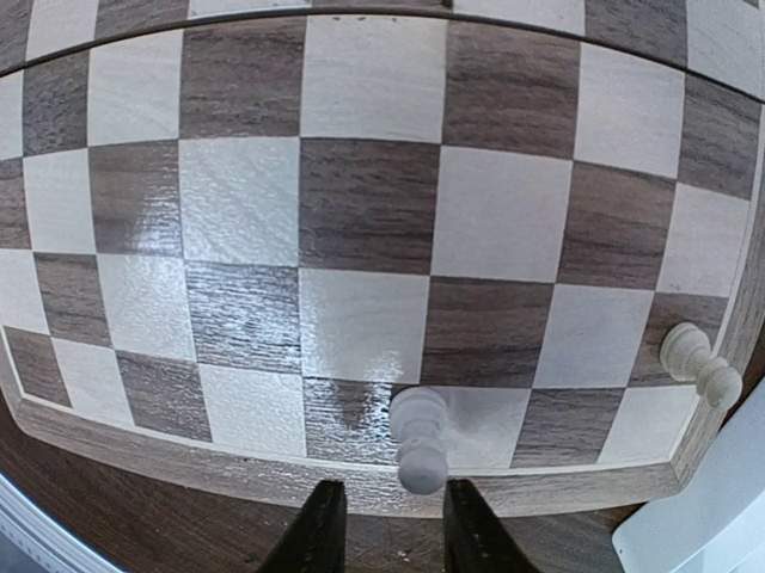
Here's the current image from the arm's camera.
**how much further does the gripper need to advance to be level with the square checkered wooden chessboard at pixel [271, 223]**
Counting only the direction the gripper points, the square checkered wooden chessboard at pixel [271, 223] is ahead of the jaw tips by 0.025 m.

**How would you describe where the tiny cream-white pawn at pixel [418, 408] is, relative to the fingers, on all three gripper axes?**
Seen from the gripper's frame, the fingertips reach the tiny cream-white pawn at pixel [418, 408] by moving 0.006 m right, 0.017 m up and 0.016 m forward.

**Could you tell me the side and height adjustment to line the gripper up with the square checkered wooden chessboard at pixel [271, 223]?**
Depth aside, aligning with the square checkered wooden chessboard at pixel [271, 223] needs a move of 0.028 m left and 0.063 m up.

